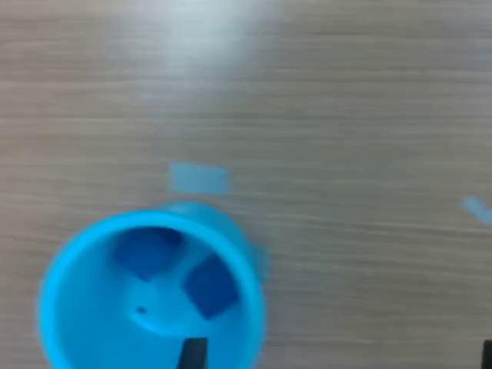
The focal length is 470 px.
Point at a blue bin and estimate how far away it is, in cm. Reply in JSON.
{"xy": [108, 315], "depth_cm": 26.1}
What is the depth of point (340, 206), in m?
0.268
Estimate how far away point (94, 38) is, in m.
0.262
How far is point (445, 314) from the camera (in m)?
0.275
